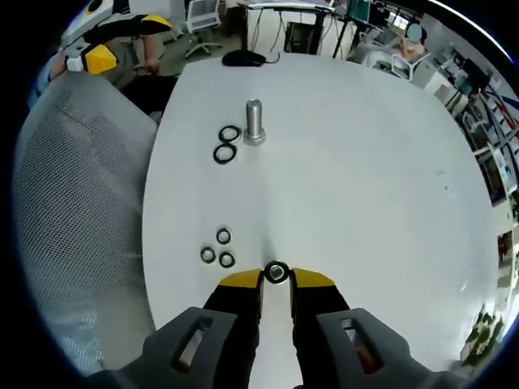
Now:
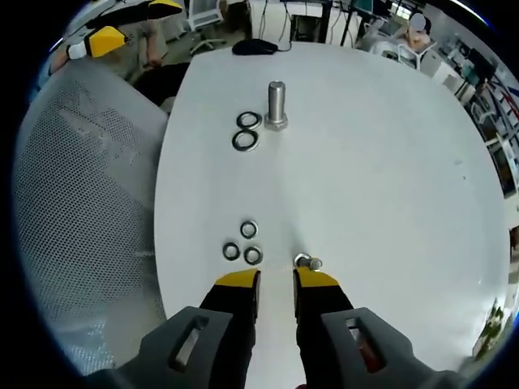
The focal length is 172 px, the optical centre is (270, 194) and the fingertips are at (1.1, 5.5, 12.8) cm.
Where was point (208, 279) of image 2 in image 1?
[190, 279]
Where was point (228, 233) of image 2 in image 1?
[205, 239]
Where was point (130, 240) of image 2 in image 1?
[120, 242]
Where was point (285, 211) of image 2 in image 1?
[258, 221]
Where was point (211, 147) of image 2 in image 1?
[195, 158]
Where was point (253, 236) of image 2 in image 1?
[227, 242]
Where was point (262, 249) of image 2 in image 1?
[235, 254]
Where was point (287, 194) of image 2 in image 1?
[261, 204]
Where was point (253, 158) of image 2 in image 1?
[232, 170]
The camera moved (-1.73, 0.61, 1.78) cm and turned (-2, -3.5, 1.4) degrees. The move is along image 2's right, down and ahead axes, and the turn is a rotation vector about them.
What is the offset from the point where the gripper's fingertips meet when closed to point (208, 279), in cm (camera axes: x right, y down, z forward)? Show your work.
In image 1: (190, 279)
Lens distortion: too large to triangulate
Depth ≈ 15.6 cm
Right of the camera ≈ -6.4 cm
Down from the camera ≈ 8.9 cm
From the fingertips = (right, down, depth) - fingertips = (-6.4, 8.9, 15.6) - (1.1, 5.5, 12.8) = (-7.5, 3.4, 2.8) cm
If I closed now, would that point be between the fingertips? no
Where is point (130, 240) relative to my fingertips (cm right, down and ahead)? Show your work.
In image 1: (120, 242)
Lens distortion: too large to triangulate
Depth ≈ 16.3 cm
Right of the camera ≈ -18.3 cm
Down from the camera ≈ 6.0 cm
From the fingertips = (right, down, depth) - fingertips = (-18.3, 6.0, 16.3) - (1.1, 5.5, 12.8) = (-19.4, 0.5, 3.5) cm
If I closed now, would that point be between the fingertips? no
